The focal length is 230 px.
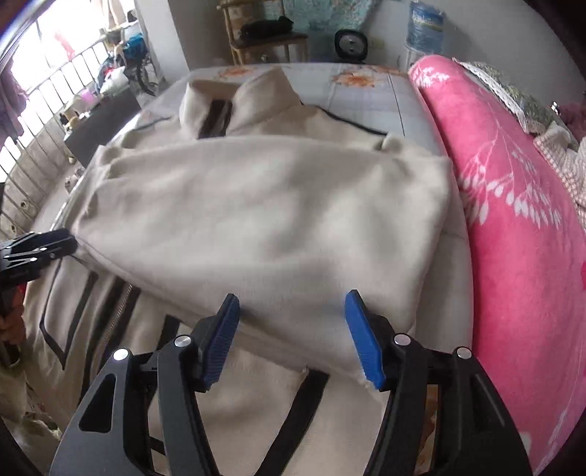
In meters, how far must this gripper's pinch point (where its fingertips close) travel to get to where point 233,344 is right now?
0.05

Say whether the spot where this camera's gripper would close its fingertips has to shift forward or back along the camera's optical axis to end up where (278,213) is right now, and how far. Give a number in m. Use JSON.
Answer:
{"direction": "forward", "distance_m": 0.037}

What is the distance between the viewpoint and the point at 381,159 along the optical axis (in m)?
0.18

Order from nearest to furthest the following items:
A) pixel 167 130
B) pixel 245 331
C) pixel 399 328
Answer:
pixel 399 328 < pixel 245 331 < pixel 167 130

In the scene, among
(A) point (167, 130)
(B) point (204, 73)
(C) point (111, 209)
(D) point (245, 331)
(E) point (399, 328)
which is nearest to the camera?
(E) point (399, 328)

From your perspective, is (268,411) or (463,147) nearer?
(268,411)

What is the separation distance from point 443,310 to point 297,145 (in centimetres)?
17.7

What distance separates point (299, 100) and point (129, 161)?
0.23m

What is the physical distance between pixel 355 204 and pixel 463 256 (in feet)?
0.33

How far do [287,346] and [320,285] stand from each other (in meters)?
0.04

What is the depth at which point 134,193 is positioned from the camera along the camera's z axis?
20.3 centimetres

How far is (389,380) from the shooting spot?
60 millimetres

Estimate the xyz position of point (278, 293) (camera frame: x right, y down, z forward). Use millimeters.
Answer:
(-7, 29, 127)

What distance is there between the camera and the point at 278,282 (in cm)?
13.2

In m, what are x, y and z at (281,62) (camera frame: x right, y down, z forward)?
(-0.066, -1.377, 1.307)

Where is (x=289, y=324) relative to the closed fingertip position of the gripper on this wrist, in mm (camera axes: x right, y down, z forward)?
(-2, 8, -10)

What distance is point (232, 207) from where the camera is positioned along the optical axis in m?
0.18

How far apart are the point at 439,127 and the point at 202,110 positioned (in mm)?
347

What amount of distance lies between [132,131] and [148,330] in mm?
340

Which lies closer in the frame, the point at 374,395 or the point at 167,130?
the point at 374,395

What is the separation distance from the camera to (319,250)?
0.478 ft

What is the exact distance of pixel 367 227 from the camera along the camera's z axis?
5.83 inches

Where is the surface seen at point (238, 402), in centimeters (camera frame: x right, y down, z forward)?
(-3.4, 10.4, 11.8)

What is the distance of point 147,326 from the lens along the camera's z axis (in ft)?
0.48

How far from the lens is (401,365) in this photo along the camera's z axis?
61mm

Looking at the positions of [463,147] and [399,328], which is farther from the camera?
[463,147]

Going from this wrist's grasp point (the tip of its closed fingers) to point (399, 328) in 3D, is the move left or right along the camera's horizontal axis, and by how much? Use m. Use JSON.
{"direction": "right", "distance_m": 0.058}
